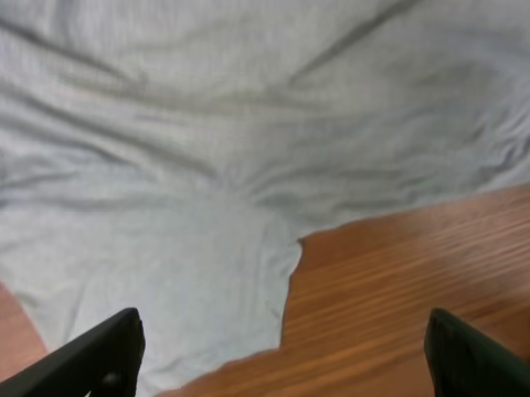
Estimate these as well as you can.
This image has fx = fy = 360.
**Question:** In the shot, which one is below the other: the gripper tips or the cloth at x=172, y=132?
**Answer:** the gripper tips

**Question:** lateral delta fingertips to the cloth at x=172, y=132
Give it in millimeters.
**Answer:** 71 mm left

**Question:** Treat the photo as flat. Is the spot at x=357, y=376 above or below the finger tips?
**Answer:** below

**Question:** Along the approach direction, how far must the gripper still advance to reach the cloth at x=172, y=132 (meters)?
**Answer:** 0.148 m

